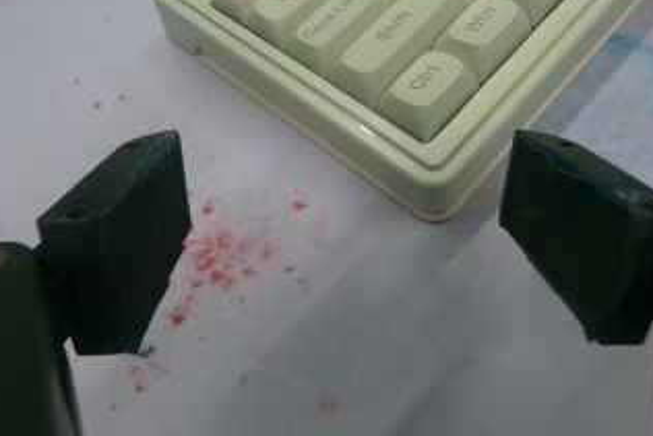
Work out how far the keyboard is from the camera's viewpoint. In cm, please.

12.3 cm

I'd like to know the distance between the keyboard at (408, 46) and the Ctrl key at (430, 91). In cm, please.

1.8 cm

Looking at the Ctrl key at (430, 91), how wide is it? In cm, please.

2.2 cm

